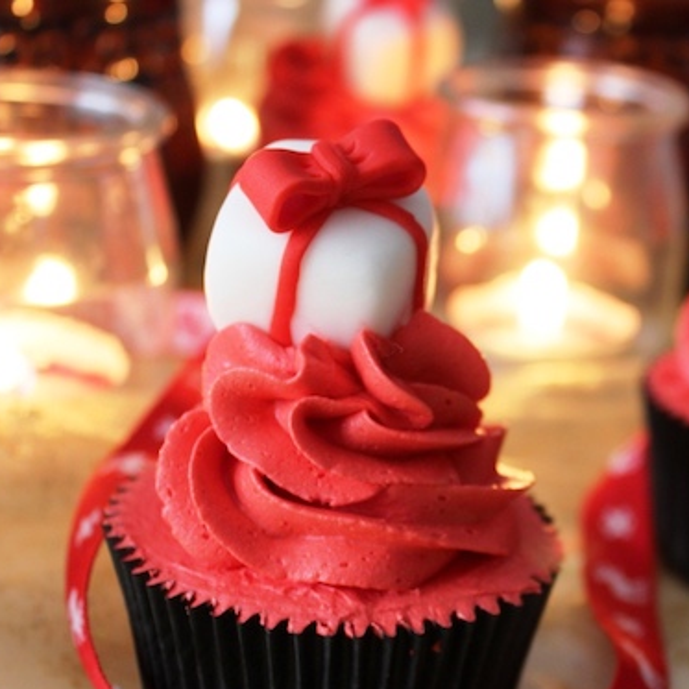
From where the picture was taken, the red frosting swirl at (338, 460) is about 35.9 centimetres away.
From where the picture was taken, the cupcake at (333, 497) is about 36.0 centimetres away.
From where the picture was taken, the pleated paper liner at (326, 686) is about 36.7 centimetres away.
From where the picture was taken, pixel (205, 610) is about 36.3 centimetres away.
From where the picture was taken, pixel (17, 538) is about 42.5 centimetres away.
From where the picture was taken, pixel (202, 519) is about 36.1 centimetres away.
